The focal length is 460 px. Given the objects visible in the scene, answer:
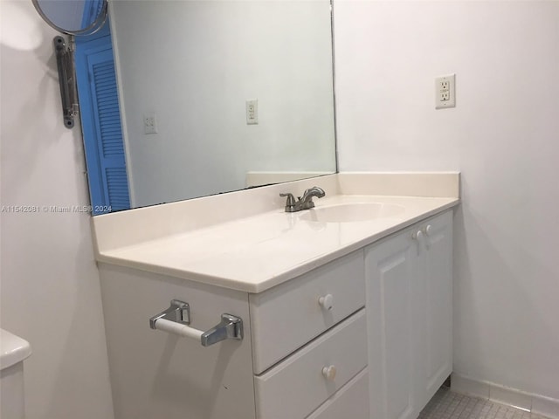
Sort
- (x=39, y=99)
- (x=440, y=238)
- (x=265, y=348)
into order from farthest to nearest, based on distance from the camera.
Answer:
(x=440, y=238), (x=39, y=99), (x=265, y=348)

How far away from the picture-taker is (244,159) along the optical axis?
5.73ft

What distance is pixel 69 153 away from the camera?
1.05 metres

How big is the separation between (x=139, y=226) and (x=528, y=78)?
4.36 ft

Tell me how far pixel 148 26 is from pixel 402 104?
0.97m

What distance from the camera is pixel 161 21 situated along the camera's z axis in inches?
57.8

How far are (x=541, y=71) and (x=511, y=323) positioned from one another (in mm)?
886

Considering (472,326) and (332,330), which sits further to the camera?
(472,326)

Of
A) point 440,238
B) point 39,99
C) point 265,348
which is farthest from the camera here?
point 440,238

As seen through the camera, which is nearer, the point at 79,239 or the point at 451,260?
the point at 79,239

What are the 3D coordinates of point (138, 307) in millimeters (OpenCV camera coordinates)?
(-325, 226, 1054)

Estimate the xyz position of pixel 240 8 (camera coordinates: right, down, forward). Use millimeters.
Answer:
(-152, -787, 1788)

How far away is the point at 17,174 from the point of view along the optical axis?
0.97 meters

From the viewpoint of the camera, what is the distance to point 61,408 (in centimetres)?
107

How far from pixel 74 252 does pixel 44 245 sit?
0.07 meters

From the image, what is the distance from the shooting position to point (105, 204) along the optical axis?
1.13 meters

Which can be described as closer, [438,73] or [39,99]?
[39,99]

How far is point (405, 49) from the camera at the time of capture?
1.75m

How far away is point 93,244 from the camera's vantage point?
1.10m

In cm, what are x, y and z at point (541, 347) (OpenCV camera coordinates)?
(93, 49, 162)

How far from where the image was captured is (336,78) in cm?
196

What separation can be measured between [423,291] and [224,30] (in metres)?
1.19

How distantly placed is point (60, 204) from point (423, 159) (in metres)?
1.30
